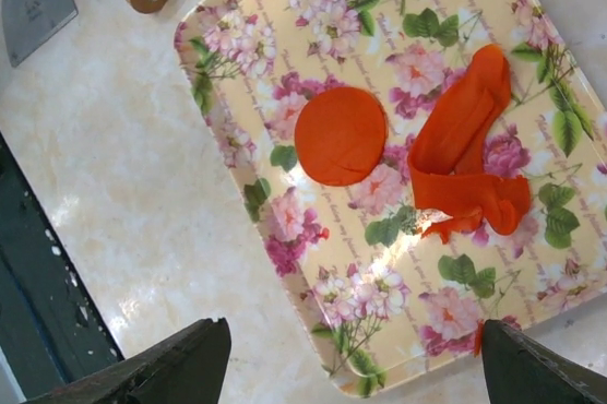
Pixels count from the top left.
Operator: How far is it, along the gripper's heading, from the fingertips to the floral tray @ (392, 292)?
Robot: That'd be 4.0 in.
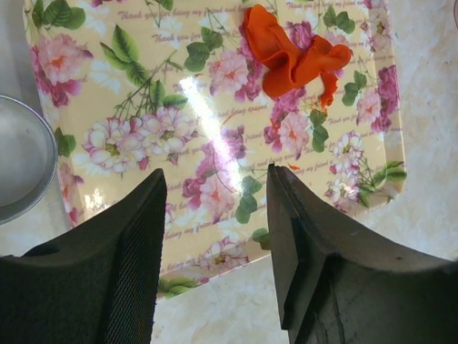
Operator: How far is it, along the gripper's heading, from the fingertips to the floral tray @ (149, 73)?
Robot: That'd be 4.6 in.
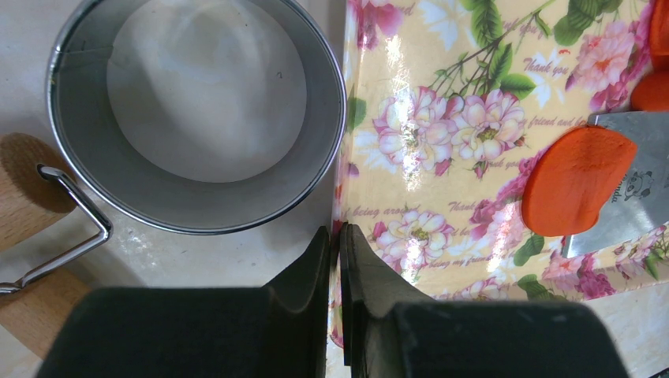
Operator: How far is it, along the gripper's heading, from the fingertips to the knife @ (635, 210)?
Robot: That'd be 1.7 in.
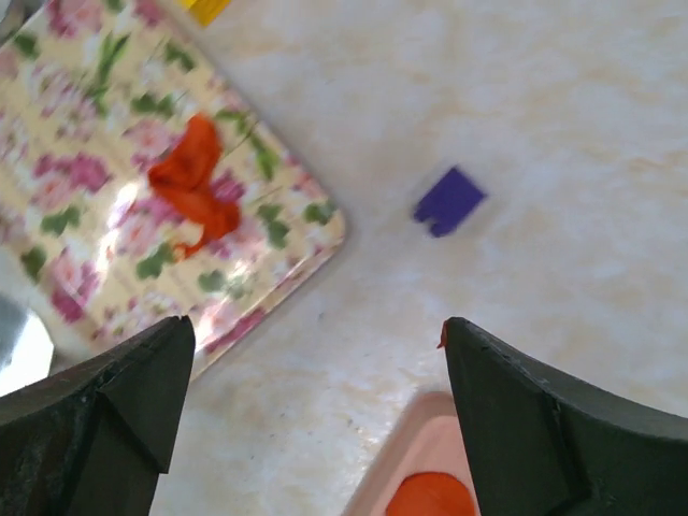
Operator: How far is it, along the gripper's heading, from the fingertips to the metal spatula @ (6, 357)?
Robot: That'd be 4.1 in.
